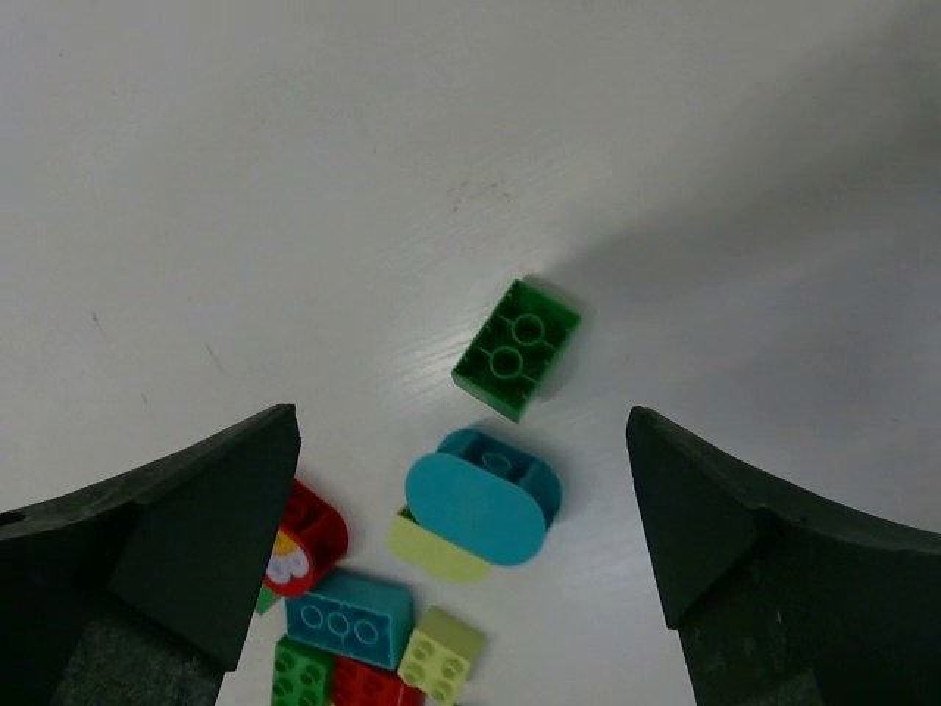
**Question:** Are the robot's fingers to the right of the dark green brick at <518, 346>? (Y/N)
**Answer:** N

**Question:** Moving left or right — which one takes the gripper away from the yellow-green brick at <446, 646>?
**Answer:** right

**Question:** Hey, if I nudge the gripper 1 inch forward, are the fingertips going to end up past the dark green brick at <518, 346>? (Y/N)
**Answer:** N

